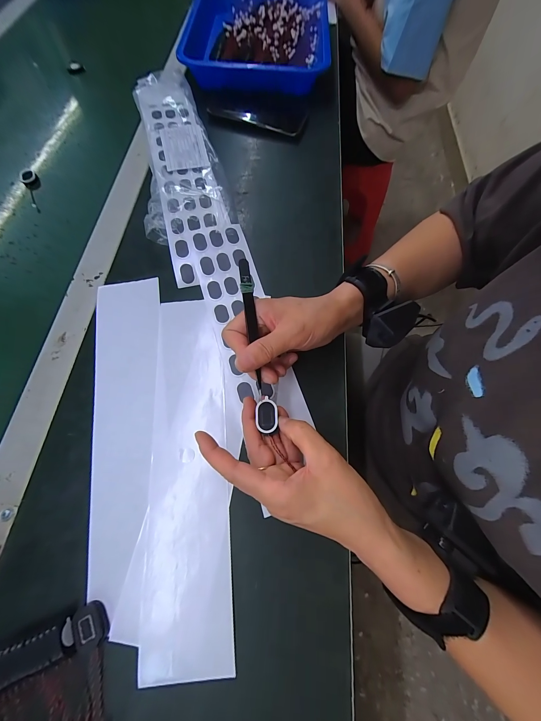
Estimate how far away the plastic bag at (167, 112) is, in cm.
42.0
